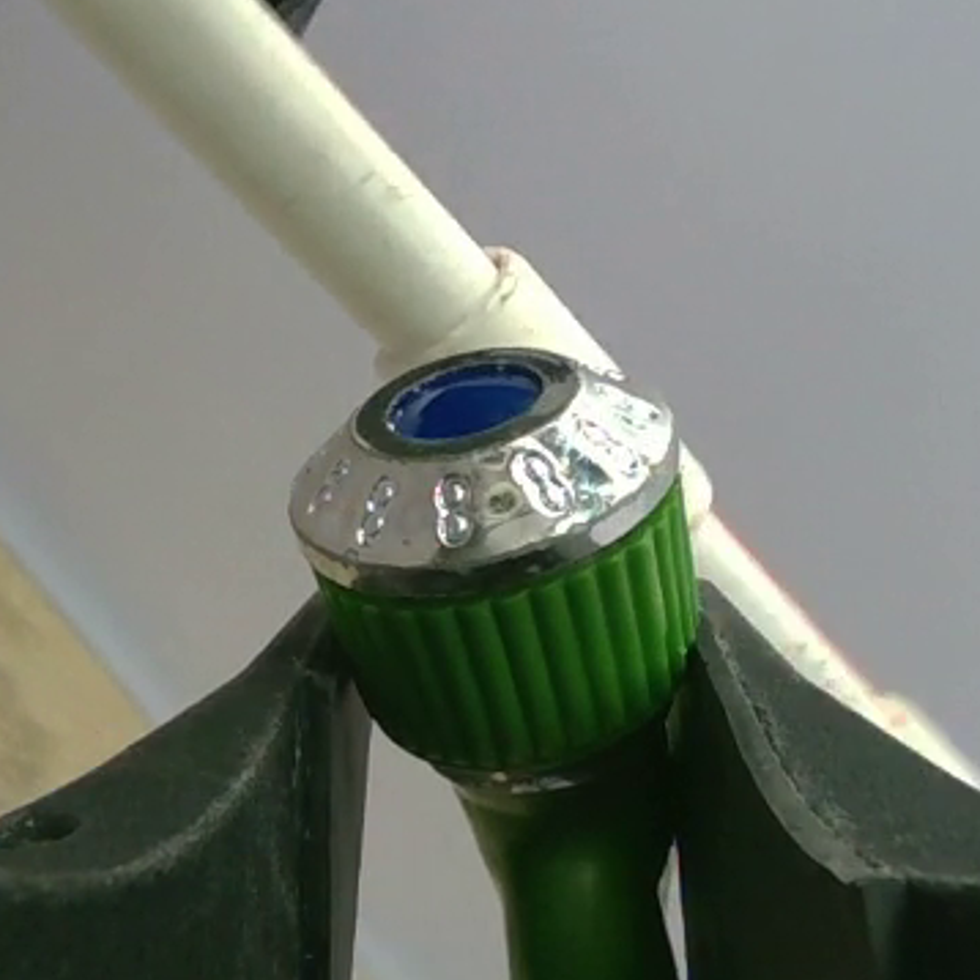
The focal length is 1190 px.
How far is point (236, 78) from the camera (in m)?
0.181
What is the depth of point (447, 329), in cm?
20.5
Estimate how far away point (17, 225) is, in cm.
69.3
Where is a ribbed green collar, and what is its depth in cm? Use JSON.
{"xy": [524, 641], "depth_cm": 10.4}
